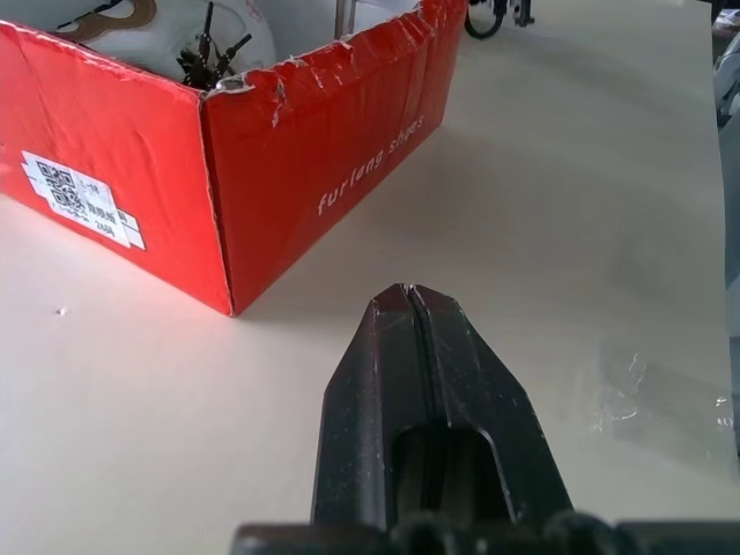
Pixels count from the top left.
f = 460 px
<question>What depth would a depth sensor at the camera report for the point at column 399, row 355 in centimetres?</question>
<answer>About 6.8 cm.</answer>
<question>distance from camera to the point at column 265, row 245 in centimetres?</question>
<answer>It's 15.5 cm away.</answer>
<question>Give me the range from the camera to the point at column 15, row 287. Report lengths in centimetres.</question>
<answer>It's 16.1 cm away.</answer>
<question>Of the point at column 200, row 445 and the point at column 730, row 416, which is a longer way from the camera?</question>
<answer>The point at column 730, row 416.</answer>
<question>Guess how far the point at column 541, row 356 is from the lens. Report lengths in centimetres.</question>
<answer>That's 15.9 cm.</answer>
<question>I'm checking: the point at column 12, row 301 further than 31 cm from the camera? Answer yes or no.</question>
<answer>no</answer>
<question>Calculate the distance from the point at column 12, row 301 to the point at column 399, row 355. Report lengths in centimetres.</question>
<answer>Close to 15.8 cm.</answer>
